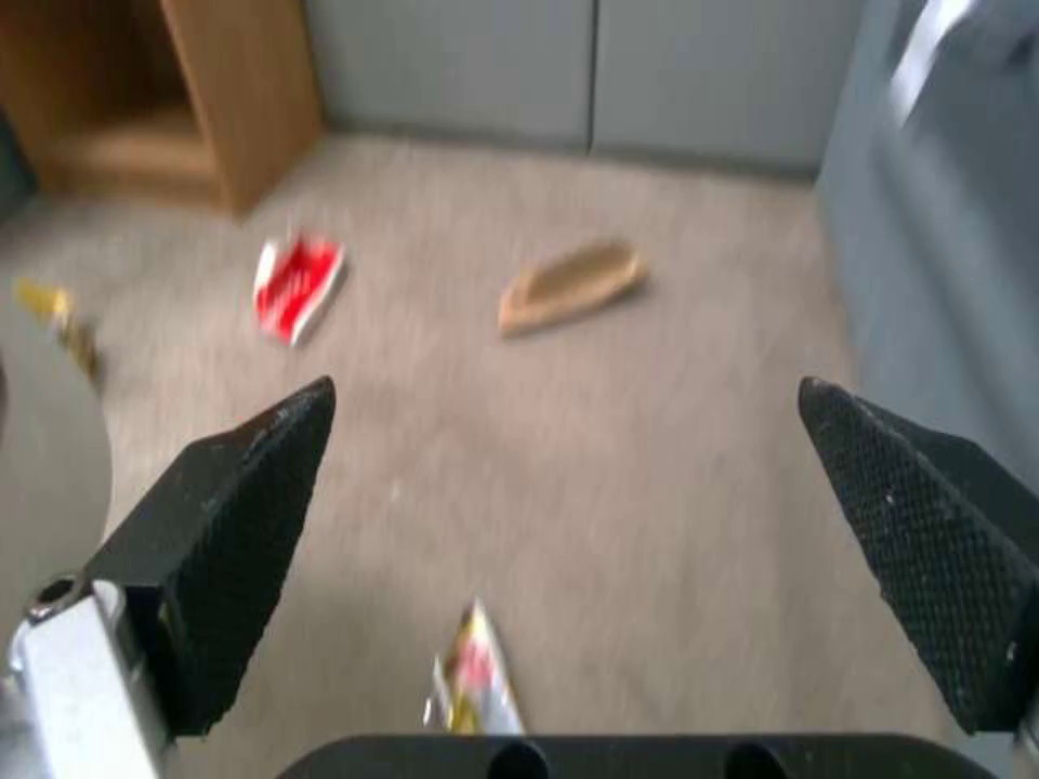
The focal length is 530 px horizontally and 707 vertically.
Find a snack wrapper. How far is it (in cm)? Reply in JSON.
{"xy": [471, 701], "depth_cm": 40.9}
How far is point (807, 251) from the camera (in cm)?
79.3
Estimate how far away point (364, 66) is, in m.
1.05
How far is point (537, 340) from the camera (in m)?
0.69
